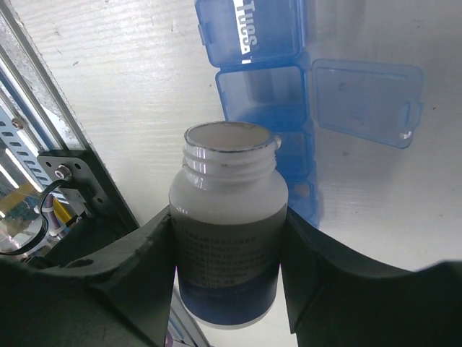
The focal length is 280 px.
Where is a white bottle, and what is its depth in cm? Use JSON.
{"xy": [228, 195], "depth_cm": 10.2}
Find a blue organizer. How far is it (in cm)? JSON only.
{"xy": [253, 37], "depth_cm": 12.6}
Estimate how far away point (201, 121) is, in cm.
16.8
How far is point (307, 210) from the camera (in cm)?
16.9
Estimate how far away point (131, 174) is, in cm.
22.8
